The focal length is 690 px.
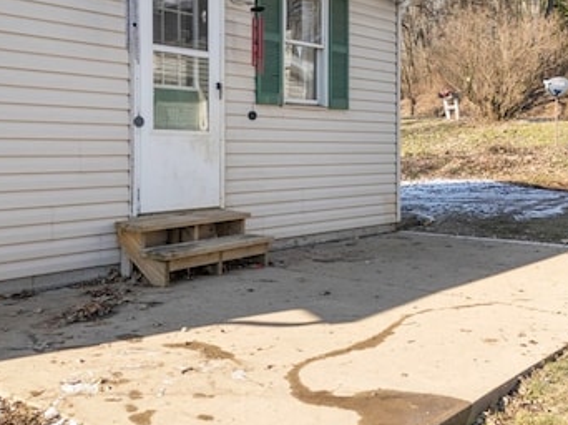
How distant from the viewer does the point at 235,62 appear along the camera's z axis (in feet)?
18.4

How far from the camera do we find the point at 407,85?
23928 millimetres

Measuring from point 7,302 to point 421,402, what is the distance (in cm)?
258

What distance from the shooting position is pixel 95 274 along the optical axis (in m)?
4.71

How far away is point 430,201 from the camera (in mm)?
9957

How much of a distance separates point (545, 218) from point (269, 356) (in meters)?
5.91

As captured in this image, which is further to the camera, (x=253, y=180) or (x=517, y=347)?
(x=253, y=180)

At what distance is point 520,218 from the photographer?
27.1 ft

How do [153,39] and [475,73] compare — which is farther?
[475,73]

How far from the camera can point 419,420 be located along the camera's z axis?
2.44m

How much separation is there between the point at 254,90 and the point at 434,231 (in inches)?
108

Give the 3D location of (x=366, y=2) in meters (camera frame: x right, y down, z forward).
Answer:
(0.84, -2.14, 6.95)

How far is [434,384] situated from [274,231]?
11.3 ft

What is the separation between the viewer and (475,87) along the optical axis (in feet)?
56.0

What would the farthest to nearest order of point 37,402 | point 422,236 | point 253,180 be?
point 422,236
point 253,180
point 37,402

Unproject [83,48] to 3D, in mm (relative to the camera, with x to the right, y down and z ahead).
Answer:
(-1343, -1096, 4500)

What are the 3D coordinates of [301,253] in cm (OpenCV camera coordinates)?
(15, 34, 608)

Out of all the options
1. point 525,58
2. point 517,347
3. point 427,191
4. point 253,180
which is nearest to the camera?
point 517,347

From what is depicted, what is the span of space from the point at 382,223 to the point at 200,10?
323 cm

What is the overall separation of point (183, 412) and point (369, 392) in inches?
28.2

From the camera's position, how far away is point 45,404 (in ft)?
8.32

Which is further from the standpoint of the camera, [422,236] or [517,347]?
[422,236]

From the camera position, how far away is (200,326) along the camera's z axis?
366 centimetres
